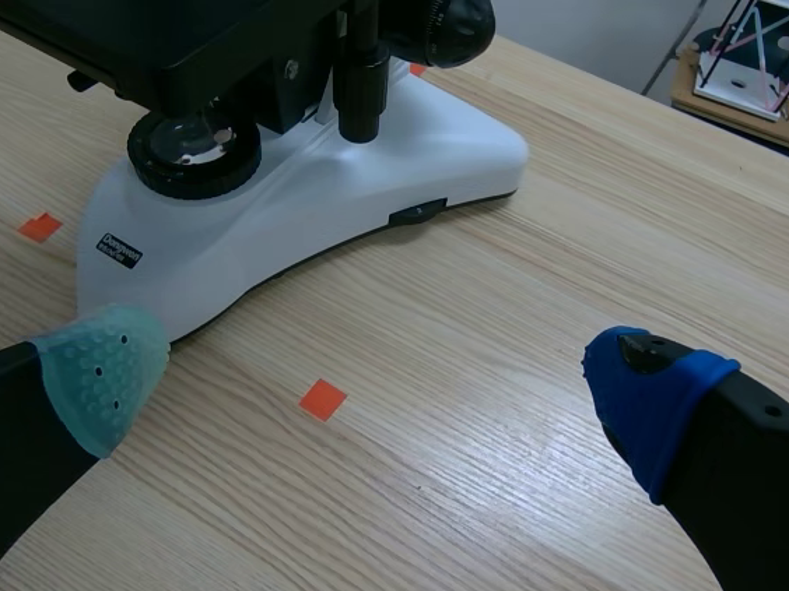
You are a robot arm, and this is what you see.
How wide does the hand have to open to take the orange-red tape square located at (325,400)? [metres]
0.019 metres
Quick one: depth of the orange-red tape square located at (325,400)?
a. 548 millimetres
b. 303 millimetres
b. 303 millimetres
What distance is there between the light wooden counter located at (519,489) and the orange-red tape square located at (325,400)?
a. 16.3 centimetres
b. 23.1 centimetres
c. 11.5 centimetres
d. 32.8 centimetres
c. 11.5 centimetres
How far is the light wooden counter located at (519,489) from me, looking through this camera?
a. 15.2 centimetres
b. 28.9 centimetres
b. 28.9 centimetres
